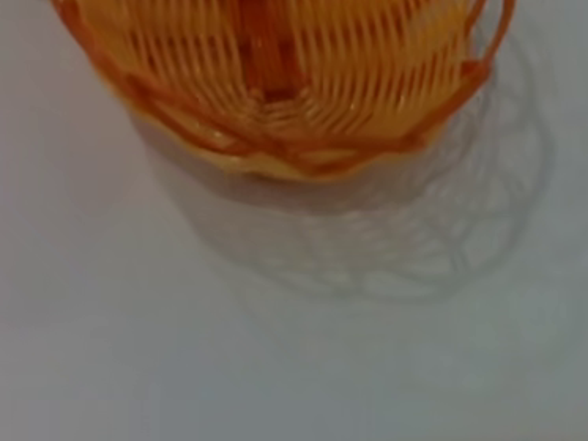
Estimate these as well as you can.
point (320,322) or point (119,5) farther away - point (119,5)
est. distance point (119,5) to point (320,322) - 115 mm
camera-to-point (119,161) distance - 273 mm
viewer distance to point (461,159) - 280 mm
